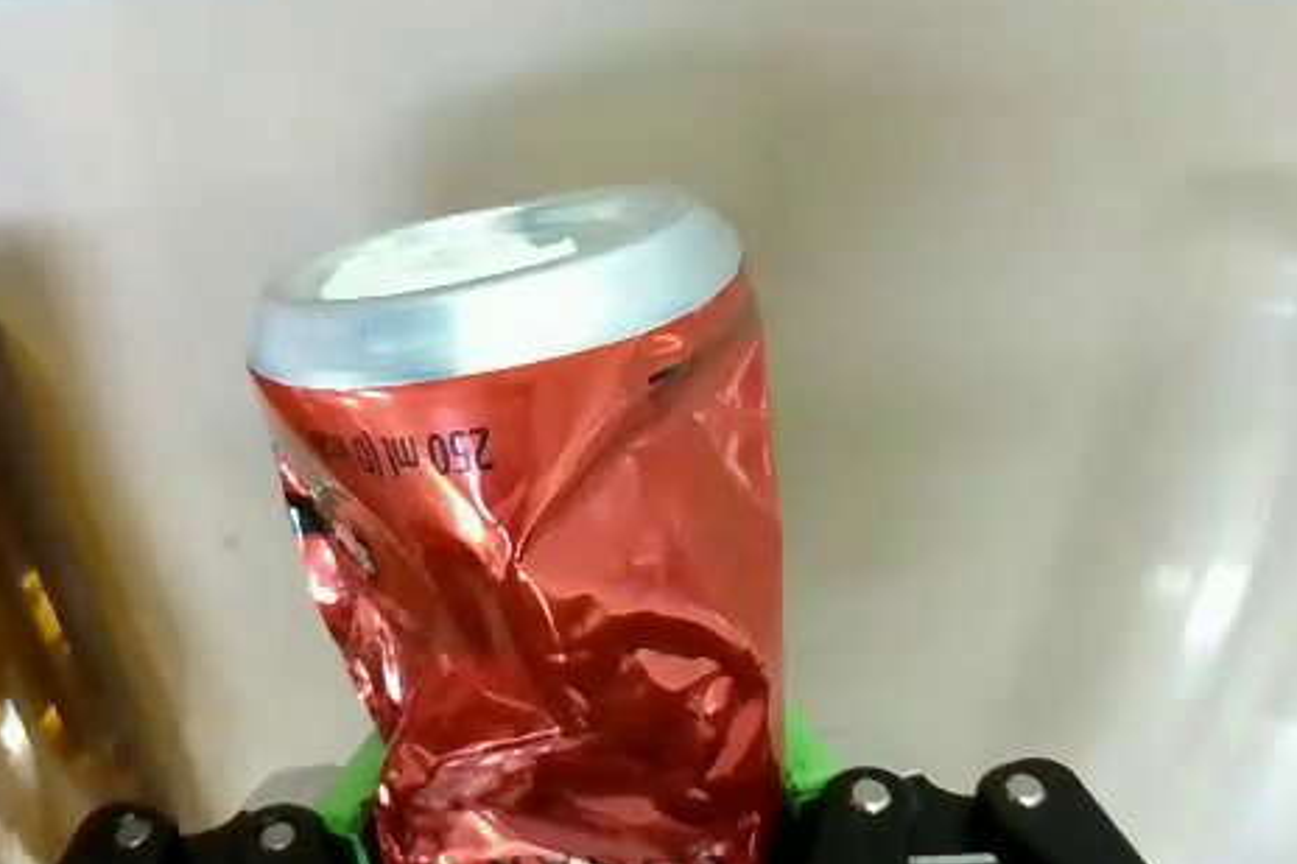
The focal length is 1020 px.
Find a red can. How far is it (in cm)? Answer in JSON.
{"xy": [518, 401], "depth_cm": 9.2}
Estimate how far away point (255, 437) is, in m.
0.17
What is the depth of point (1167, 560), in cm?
15.4
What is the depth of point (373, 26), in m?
0.14
